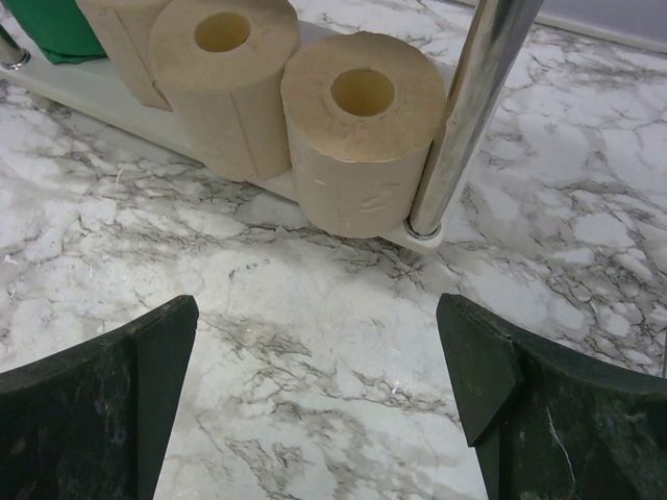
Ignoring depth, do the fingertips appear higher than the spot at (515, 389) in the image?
yes
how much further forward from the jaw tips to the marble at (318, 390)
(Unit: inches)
approximately 2.1 in
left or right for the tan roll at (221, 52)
left
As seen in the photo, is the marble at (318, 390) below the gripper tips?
yes
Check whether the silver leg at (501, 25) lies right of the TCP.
yes
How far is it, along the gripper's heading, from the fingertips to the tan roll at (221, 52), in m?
approximately 0.205 m
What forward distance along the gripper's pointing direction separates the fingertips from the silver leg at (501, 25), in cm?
approximately 9.1 cm
